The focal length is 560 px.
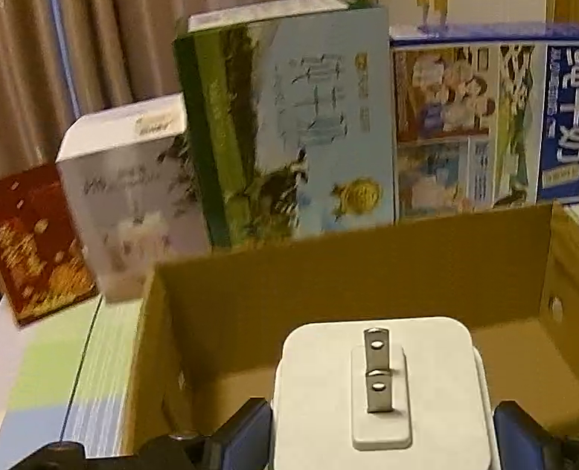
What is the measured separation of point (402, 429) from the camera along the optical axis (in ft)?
0.406

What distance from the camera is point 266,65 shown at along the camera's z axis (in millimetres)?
502

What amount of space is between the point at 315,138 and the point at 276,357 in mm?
218

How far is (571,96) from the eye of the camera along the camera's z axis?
58.2cm

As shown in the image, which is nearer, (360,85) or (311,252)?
(311,252)

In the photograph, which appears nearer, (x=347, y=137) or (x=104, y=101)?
(x=347, y=137)

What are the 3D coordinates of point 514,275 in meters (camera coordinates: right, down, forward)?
(0.197, 0.034, 0.457)

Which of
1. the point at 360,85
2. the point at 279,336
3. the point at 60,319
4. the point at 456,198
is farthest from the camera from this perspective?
the point at 456,198

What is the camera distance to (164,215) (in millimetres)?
564

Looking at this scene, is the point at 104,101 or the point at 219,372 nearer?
the point at 219,372

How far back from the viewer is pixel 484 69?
1.860 ft

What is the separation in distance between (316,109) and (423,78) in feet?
0.430

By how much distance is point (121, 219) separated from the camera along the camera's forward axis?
557 millimetres

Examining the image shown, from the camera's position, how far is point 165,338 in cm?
39.9

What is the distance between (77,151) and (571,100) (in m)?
0.550

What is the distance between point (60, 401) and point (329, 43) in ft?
1.387

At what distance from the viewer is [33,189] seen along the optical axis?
1.759ft

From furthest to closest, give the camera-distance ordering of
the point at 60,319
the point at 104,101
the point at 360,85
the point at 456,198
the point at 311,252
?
1. the point at 104,101
2. the point at 456,198
3. the point at 60,319
4. the point at 360,85
5. the point at 311,252

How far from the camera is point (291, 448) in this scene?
12.7 centimetres

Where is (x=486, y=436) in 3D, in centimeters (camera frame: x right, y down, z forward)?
(4.6, 4.8, 12.0)

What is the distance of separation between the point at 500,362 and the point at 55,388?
0.425 metres

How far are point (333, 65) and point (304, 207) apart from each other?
0.155 metres

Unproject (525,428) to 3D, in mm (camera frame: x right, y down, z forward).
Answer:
(49, 41, 105)
